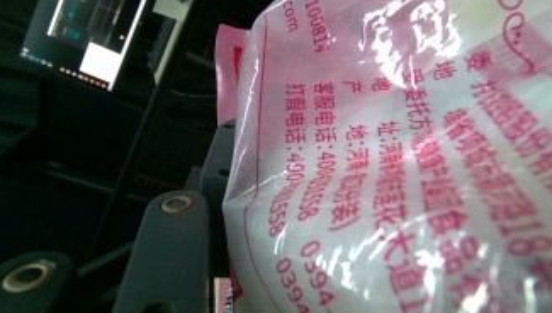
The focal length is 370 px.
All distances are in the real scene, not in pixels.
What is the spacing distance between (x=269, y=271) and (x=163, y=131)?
159.8 cm

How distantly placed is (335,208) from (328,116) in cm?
3.2

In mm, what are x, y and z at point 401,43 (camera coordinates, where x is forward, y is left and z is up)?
(95, -33, 29)

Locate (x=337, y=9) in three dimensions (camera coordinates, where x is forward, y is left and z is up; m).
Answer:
(0.100, -0.017, 0.040)

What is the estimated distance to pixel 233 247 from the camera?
0.272 ft

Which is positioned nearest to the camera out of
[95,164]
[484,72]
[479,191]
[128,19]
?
[479,191]

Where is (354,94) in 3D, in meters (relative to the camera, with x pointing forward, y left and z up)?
(0.097, -0.021, 0.016)

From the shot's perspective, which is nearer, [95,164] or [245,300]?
[245,300]

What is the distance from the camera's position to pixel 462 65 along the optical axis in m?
0.086

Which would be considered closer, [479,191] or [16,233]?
[479,191]

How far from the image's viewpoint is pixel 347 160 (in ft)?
0.279

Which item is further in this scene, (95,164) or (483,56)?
(95,164)

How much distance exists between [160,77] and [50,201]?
701 millimetres

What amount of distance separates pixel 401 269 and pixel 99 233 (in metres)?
1.326

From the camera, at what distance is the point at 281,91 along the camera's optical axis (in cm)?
10.0

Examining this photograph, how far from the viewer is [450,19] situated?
0.291 ft

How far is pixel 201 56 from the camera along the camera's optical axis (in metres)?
1.581

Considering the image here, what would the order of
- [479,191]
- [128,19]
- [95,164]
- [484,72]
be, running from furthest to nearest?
[95,164], [128,19], [484,72], [479,191]

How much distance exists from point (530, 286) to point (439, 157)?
1.12 inches

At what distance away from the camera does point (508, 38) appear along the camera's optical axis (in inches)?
3.22

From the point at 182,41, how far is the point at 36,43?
0.633 metres

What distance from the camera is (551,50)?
0.076 m

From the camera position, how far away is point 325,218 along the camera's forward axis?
0.071 metres
